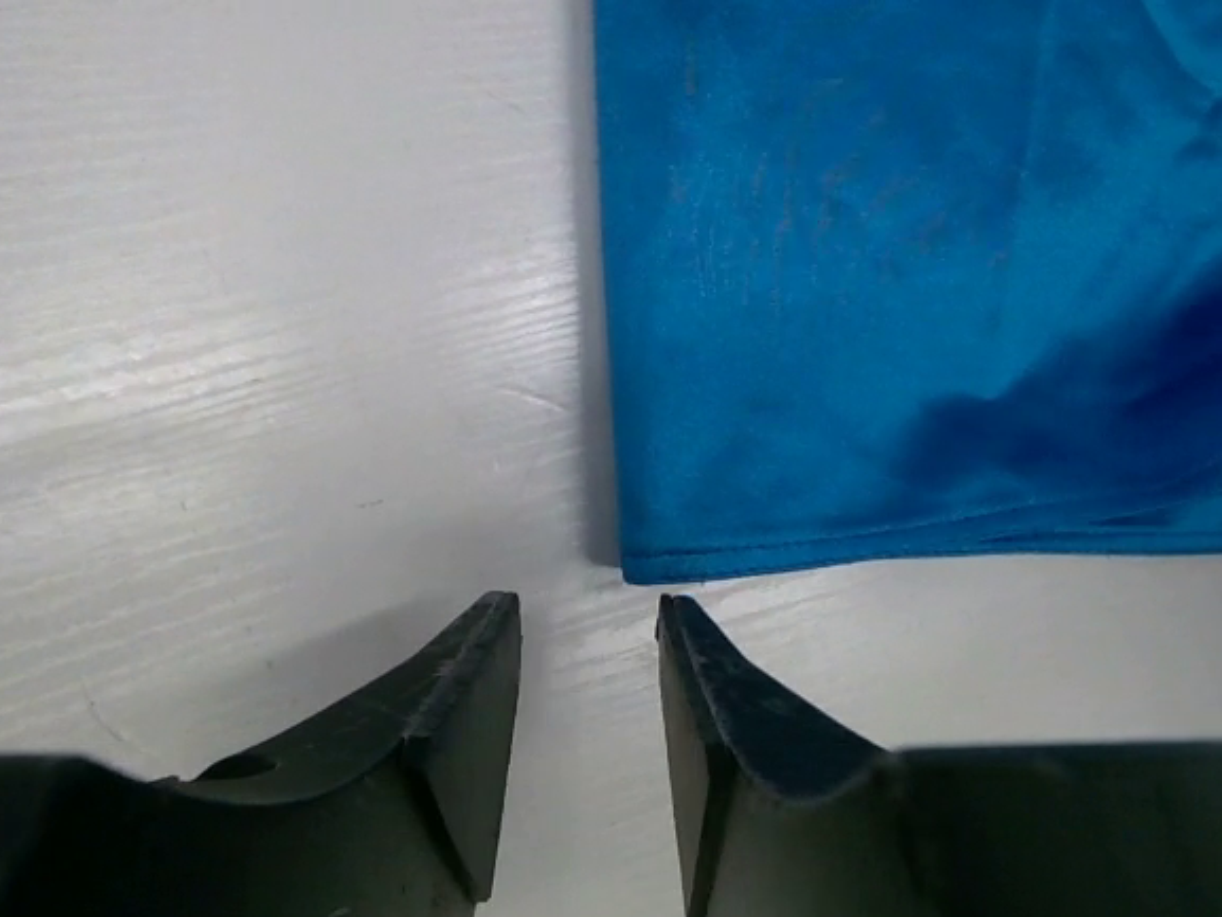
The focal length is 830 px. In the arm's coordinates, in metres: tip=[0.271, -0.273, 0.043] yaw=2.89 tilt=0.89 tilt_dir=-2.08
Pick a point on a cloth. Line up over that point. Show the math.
Cloth: at (949, 259)
Spot straight below the gripper: (546, 588)
Offset right in the image ≈ 0.102 m
Offset up in the image ≈ 0.078 m
Image right, in the arm's axes = (cos(yaw), sin(yaw)) = (cos(2.89), sin(2.89)) = (-0.969, 0.249)
Image up, in the arm's axes = (-sin(yaw), cos(yaw)) = (-0.249, -0.969)
Move = offset right × image right + offset up × image up = 0.102 × (-0.969, 0.249) + 0.078 × (-0.249, -0.969) = (-0.118, -0.050) m
Goal = tip + move = (0.271, -0.273) + (-0.118, -0.050) = (0.153, -0.323) m
Length of the move = √((-0.118)² + (-0.050)²) = 0.128 m
Lined up to begin with (within 0.02 m)? 0.128 ≥ 0.02, so no
